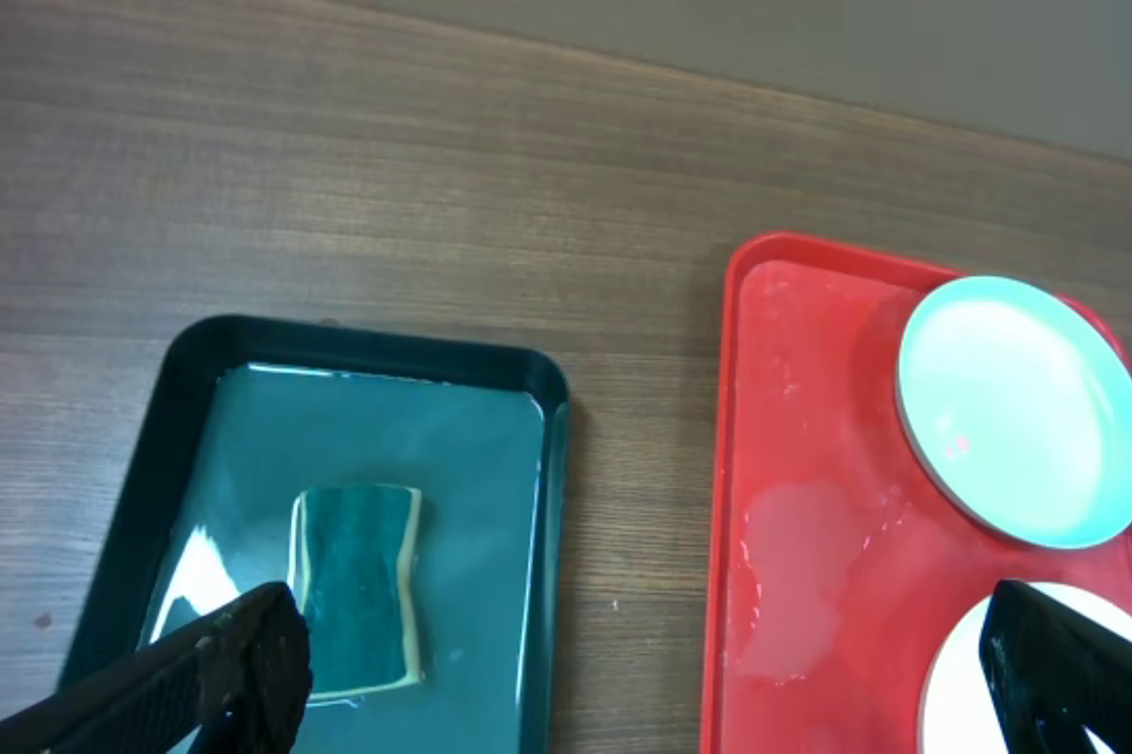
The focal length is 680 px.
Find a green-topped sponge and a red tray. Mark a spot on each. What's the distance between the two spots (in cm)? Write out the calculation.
Green-topped sponge: pixel (357, 522), depth ≈ 30.7 cm
Red tray: pixel (856, 564), depth ≈ 38.3 cm
Gap across the image ≈ 25.2 cm
Depth gap = 38.3 − 30.7 = 7.6 cm
Total distance = √(gap across the image² + depth gap²) = √(25.2² + 7.6²) = 26.3 cm
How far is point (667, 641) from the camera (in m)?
0.35
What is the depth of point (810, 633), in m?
0.36
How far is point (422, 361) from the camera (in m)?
0.35
